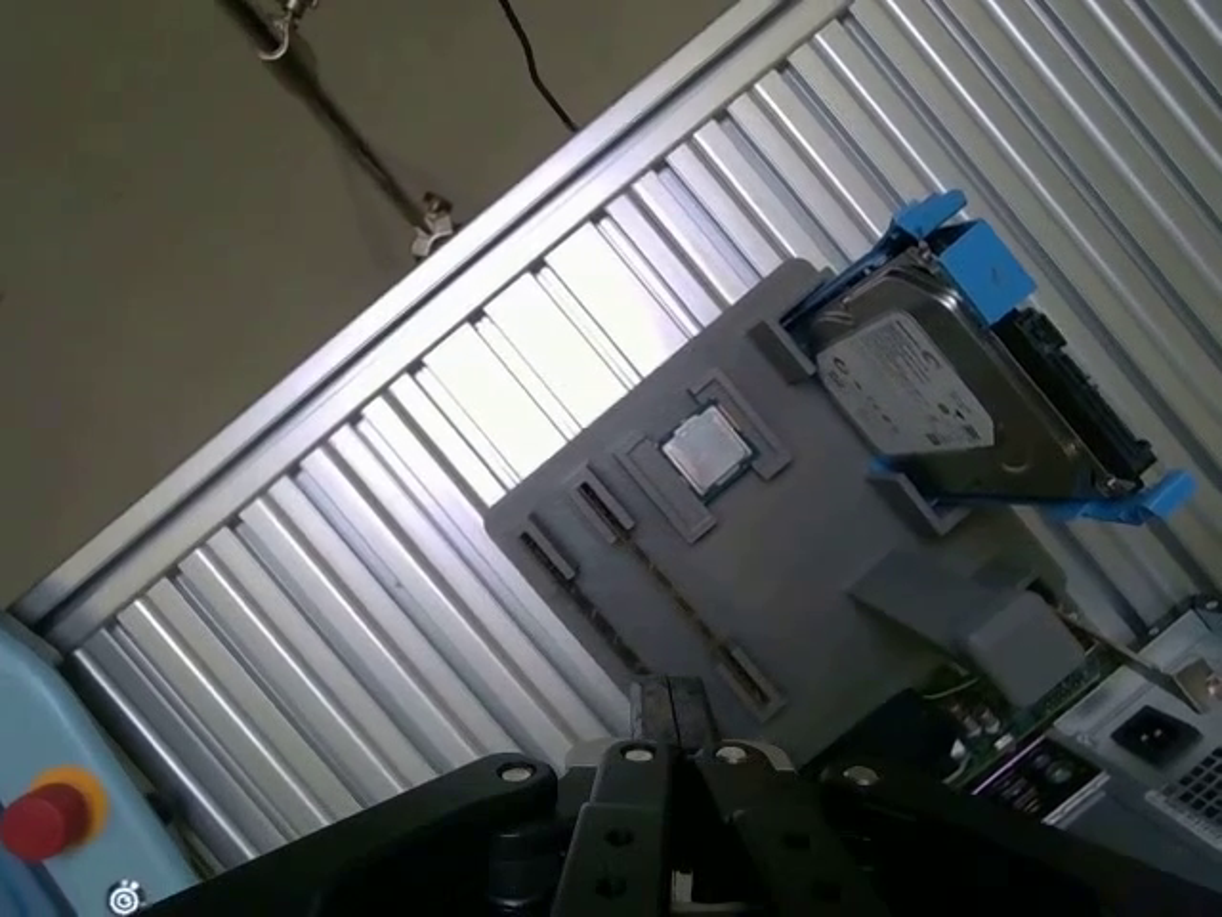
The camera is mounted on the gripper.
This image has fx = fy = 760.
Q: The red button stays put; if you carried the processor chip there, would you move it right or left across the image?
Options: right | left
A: left
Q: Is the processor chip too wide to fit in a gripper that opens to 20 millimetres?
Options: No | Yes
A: Yes
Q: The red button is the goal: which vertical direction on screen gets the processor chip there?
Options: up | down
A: down
